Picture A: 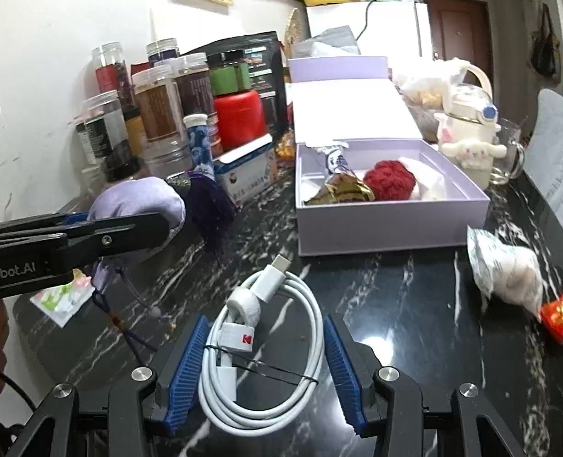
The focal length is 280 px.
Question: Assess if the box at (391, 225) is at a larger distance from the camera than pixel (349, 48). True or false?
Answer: false

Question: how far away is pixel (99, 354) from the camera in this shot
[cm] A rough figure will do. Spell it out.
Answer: twenty-one centimetres

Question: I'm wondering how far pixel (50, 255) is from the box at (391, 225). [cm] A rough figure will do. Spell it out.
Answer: twenty-eight centimetres

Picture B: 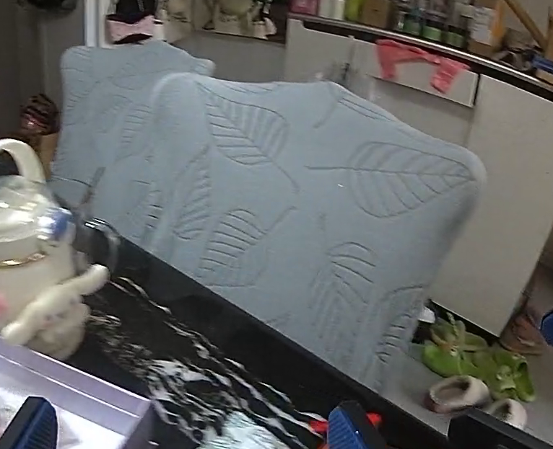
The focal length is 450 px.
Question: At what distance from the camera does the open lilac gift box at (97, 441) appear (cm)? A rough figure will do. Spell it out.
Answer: twenty-eight centimetres

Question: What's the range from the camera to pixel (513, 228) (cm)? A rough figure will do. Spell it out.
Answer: one hundred forty-three centimetres

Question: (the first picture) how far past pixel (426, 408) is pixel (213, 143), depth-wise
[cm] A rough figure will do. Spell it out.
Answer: thirty-six centimetres

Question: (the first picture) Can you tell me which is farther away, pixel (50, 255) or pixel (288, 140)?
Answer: pixel (288, 140)

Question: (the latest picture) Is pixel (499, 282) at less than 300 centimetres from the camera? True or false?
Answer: true

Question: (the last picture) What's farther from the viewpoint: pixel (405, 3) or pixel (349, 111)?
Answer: pixel (405, 3)

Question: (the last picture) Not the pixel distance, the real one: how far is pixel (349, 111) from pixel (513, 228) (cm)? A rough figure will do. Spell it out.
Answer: one hundred sixteen centimetres

